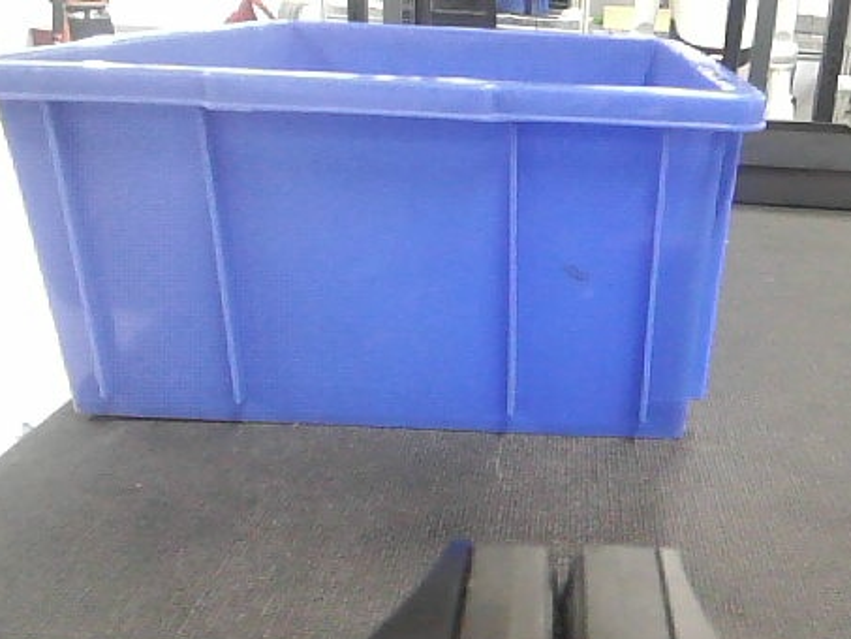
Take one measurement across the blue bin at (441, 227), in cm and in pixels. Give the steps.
Real size: about 31.8 cm
Edges: (26, 211), (728, 239)
Size in the image = sqrt((728 - 26)^2 + (239 - 211)^2) = 703 px
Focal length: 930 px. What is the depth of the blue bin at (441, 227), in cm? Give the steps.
Distance from the camera = focal length * real size / size in the image = 930 * 31.8 / 703 = 42.1 cm
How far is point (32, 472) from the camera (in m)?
0.421
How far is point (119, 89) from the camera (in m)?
0.382
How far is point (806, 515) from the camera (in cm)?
41.6
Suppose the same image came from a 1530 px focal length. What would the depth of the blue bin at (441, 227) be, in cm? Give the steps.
Distance from the camera = focal length * real size / size in the image = 1530 * 31.8 / 703 = 69.2 cm
